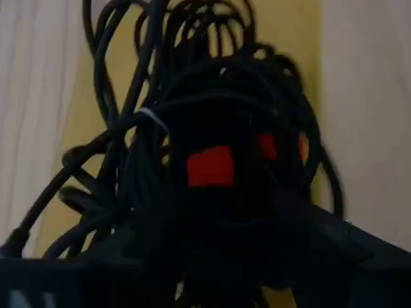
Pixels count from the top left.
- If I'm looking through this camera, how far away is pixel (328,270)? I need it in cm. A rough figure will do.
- Close to 7 cm.
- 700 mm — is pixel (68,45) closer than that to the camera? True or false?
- True
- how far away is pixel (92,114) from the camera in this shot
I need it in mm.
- Roughly 243 mm.
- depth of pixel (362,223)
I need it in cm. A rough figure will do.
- Estimated at 16 cm.
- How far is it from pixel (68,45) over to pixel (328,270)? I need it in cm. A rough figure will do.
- I get 29 cm.
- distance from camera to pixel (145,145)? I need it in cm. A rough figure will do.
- About 13 cm.
